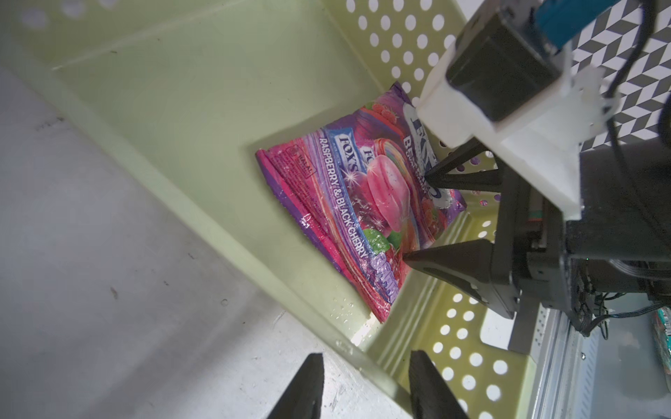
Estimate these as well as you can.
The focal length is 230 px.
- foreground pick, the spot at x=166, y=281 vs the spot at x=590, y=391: the spot at x=166, y=281
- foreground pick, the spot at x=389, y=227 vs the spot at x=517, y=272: the spot at x=517, y=272
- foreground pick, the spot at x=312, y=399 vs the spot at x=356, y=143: the spot at x=312, y=399
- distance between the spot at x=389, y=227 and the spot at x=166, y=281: 145 mm
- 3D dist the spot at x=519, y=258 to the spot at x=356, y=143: 126 mm
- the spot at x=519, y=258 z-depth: 126 mm
